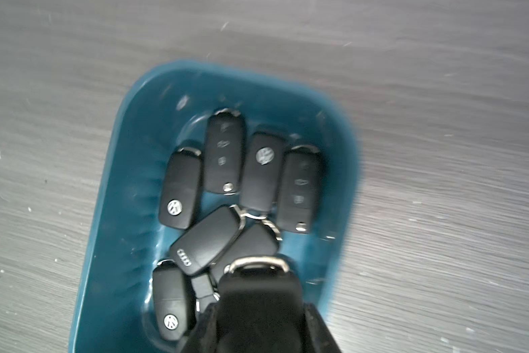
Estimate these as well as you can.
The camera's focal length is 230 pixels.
From this vantage point, how far off is the black VW key at x=262, y=166?
A) 65.5 cm
B) 18.5 cm
C) 34.8 cm
B)
How wide is the silver-and-black car key at x=173, y=296 from the gripper's point of view?
A) 5.4 cm
B) 3.6 cm
C) 8.1 cm
B)
What is the distance between the camera and the silver-and-black car key at x=173, y=296?
A) 10.5 cm
B) 19.9 cm
B)
Would you mind estimating how wide the black VW key at x=262, y=166 is?
A) 2.9 cm
B) 5.9 cm
A)
The silver-and-black car key at x=173, y=296 is how far from the black VW key at x=262, y=166?
A) 7.7 cm
B) 4.4 cm
C) 22.9 cm
D) 13.3 cm
D)
What would the black VW key at x=262, y=166 measure tip to tip?
A) 5.9 cm
B) 14.1 cm
C) 9.1 cm
A)
